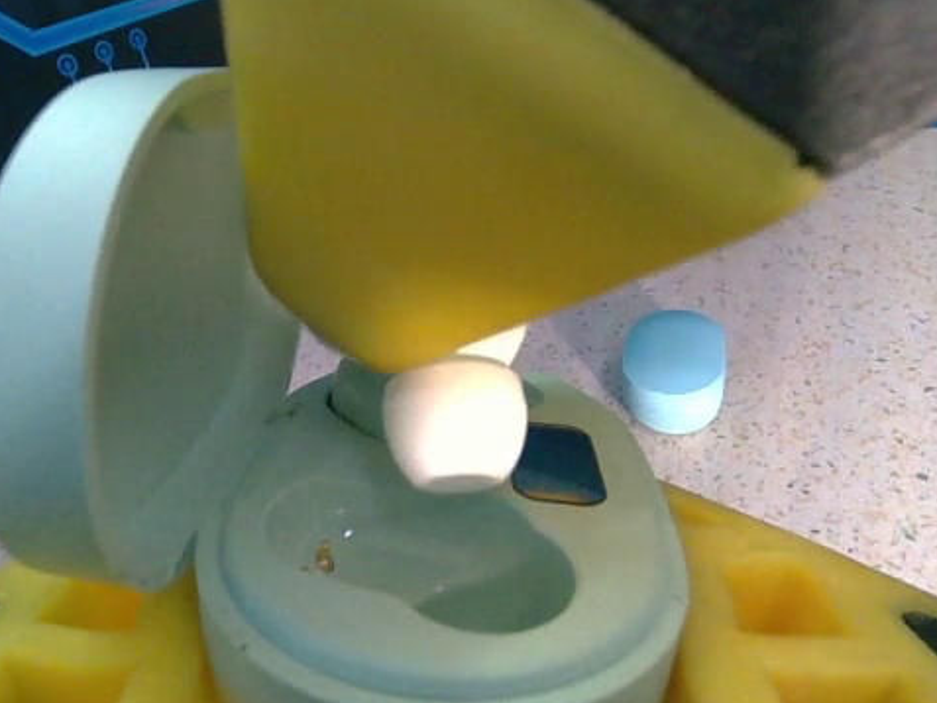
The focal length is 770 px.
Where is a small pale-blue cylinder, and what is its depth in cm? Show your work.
Position in the image: (676, 368)
Opposite edges: (621, 373), (725, 373)
Size in the image = 725 − 621 = 104 px
True size ≈ 4.0 cm
Distance from the camera = focal length × true size / size in the image = 770 × 4.0 / 104 = 29.6 cm
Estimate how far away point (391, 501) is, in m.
0.064
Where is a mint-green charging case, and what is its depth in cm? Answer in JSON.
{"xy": [454, 562], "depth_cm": 6.0}
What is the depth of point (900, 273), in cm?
37.3
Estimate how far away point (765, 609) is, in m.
0.067
